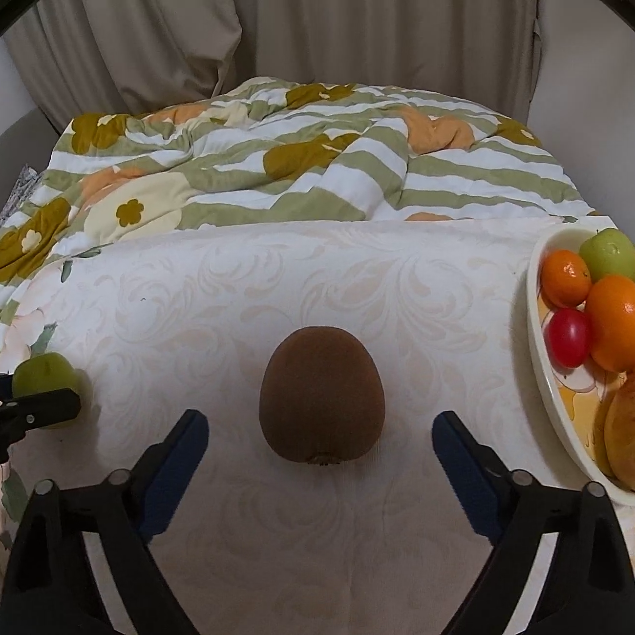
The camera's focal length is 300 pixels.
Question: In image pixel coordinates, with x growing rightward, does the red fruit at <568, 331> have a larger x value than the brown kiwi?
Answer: Yes.

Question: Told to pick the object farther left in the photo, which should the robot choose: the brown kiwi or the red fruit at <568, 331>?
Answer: The brown kiwi.

